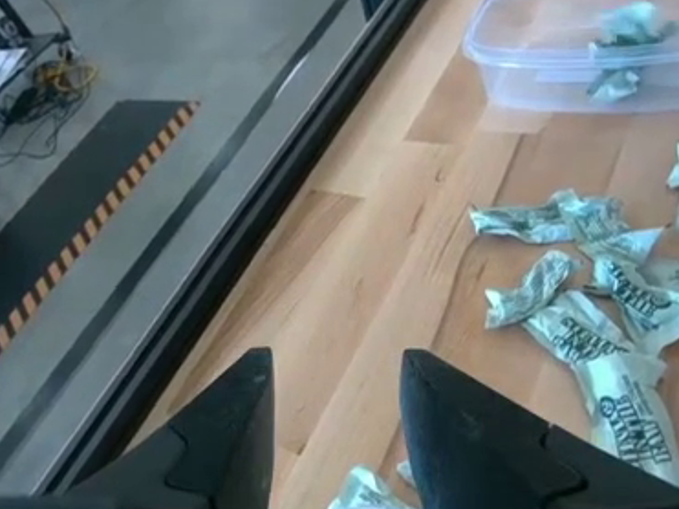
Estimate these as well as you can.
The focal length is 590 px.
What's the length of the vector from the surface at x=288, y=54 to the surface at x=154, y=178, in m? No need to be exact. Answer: 0.7
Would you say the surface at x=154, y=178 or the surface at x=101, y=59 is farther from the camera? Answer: surface at x=101, y=59
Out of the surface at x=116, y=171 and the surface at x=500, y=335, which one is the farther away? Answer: surface at x=116, y=171
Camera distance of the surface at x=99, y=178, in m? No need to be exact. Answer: 2.1
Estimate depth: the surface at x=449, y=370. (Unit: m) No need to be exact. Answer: 0.1
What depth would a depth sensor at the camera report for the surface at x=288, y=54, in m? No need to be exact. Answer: 2.3
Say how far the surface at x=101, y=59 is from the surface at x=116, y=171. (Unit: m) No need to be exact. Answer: 1.1
